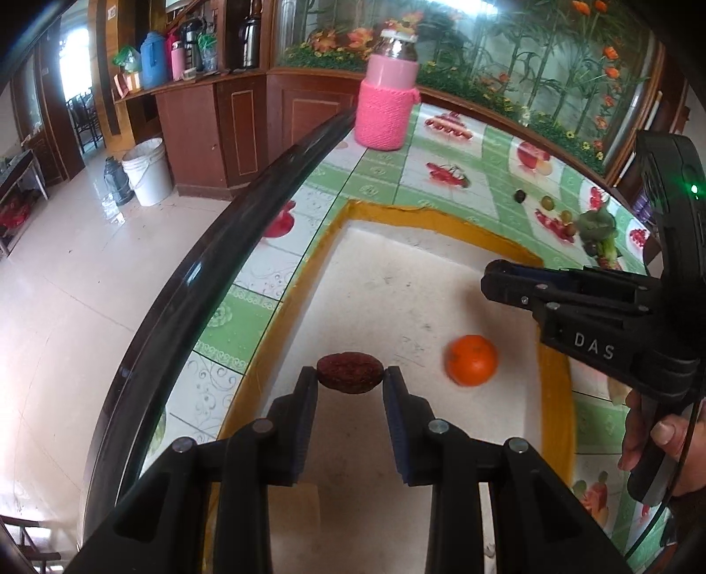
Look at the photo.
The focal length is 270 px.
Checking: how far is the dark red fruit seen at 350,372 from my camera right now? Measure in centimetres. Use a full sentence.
Measured from the camera, the dark red fruit seen at 350,372 is 12 cm away.

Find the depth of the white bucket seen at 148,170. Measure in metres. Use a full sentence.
The white bucket seen at 148,170 has a depth from the camera of 1.11 m.

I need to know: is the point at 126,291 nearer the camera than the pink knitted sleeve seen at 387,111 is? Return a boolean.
False

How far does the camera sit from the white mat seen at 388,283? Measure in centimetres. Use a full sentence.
The camera is separated from the white mat seen at 388,283 by 21 cm.

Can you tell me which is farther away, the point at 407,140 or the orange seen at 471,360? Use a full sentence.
Out of the point at 407,140 and the orange seen at 471,360, the one further from the camera is the point at 407,140.

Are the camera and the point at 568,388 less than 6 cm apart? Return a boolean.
False

